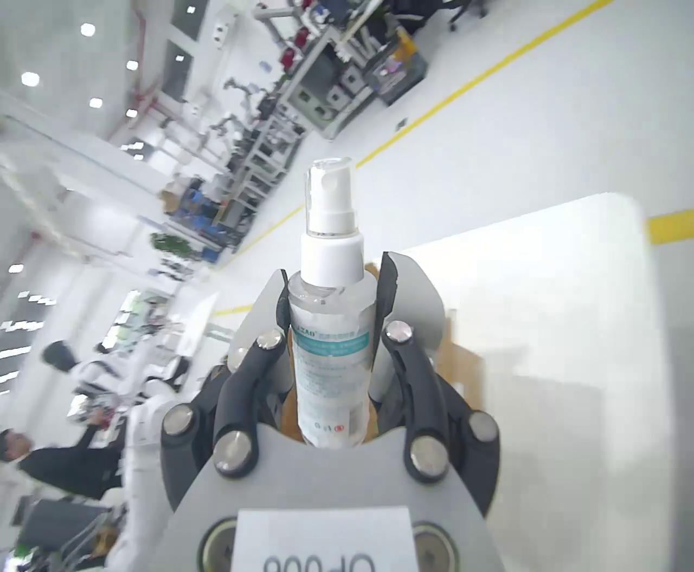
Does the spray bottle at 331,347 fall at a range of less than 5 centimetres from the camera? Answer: no
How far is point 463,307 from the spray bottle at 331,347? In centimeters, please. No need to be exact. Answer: ~44 centimetres
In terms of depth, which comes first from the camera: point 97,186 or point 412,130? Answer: point 412,130
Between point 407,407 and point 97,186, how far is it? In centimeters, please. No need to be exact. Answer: ~644 centimetres
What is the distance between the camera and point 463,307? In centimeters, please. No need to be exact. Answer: ~48 centimetres
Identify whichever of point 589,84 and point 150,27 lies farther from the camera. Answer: point 150,27
